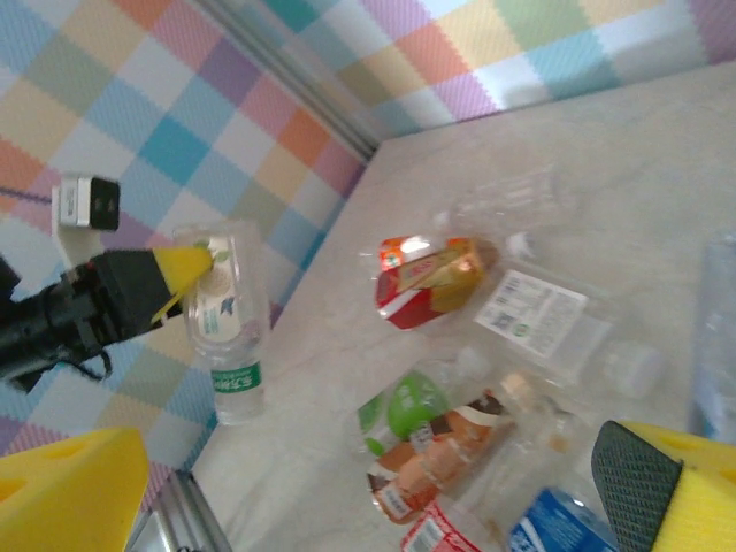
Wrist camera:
point 68,476 z distance from camera: 7.1 cm.
point 158,297 z distance from camera: 31.4 cm.
point 596,40 z distance from camera: 49.3 cm.
point 426,429 z distance from camera: 39.0 cm.
point 625,368 z distance from camera: 31.2 cm.
point 487,526 z distance from camera: 33.9 cm.
point 334,447 z-depth: 54.3 cm.
true distance point 68,476 to point 596,40: 59.6 cm.
